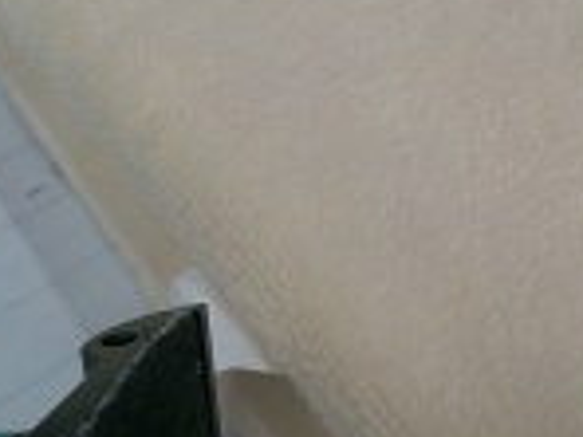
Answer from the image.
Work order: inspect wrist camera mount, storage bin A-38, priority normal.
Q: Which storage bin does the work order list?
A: The work order lists storage bin A-38.
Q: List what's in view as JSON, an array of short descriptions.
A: ["large beige textured surface", "dark angular part with a hole", "small white piece", "pale surface with grid-like lines"]
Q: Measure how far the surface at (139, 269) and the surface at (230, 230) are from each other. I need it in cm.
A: A straight line from the surface at (139, 269) to the surface at (230, 230) would be 4.1cm long.
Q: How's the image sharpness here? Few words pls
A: Soft and blurry, low detail
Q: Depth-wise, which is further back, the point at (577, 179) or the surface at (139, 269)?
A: Between the point at (577, 179) and the surface at (139, 269), the more distant from the lens is the surface at (139, 269).
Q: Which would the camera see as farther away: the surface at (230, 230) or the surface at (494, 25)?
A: Of the two, the surface at (230, 230) and the surface at (494, 25), the farther is the surface at (494, 25).
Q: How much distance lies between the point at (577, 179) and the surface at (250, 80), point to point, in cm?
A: Taking depth into account, the point at (577, 179) and the surface at (250, 80) are 6.4cm apart.
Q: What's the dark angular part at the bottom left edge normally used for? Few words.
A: Likely a gripper finger, for grasping objects
